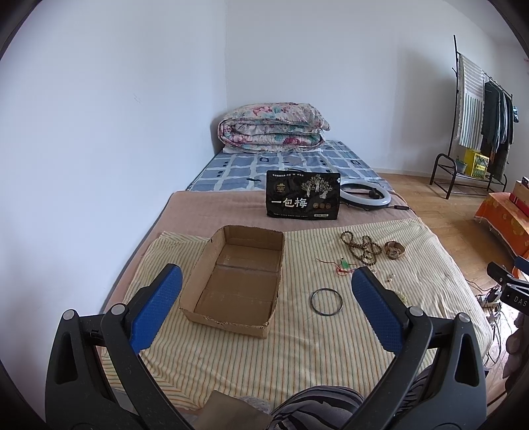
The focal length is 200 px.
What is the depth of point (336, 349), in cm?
28.8
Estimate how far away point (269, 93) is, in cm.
153.7
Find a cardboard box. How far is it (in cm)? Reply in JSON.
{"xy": [230, 290], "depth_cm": 41.3}
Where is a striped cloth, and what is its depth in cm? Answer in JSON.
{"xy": [307, 350], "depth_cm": 29.5}
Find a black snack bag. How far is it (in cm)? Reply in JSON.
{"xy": [294, 194], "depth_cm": 63.0}
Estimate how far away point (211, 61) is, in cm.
107.6
